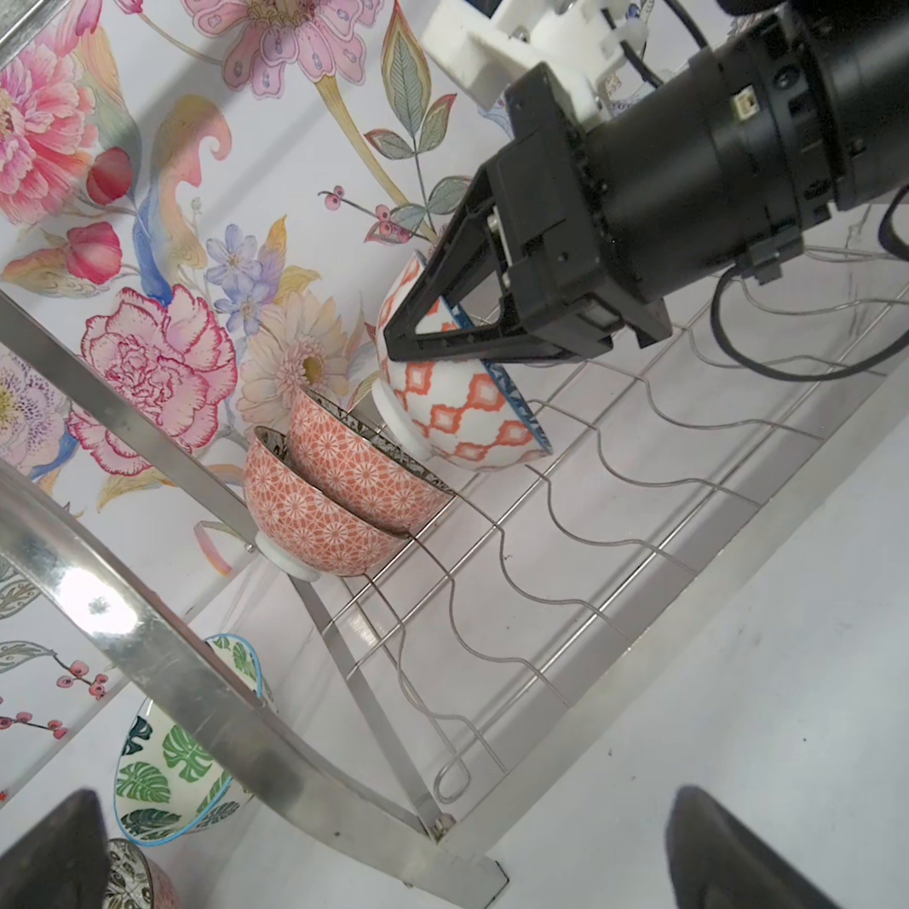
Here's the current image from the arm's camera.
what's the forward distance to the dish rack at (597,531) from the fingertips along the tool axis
~225 millimeters
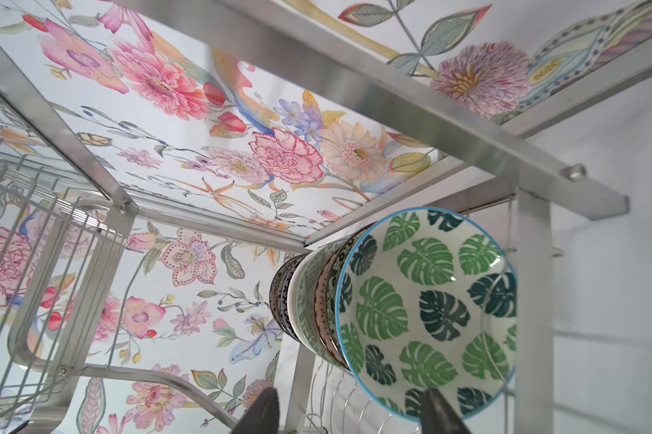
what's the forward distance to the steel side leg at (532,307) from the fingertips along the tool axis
~57 millimeters
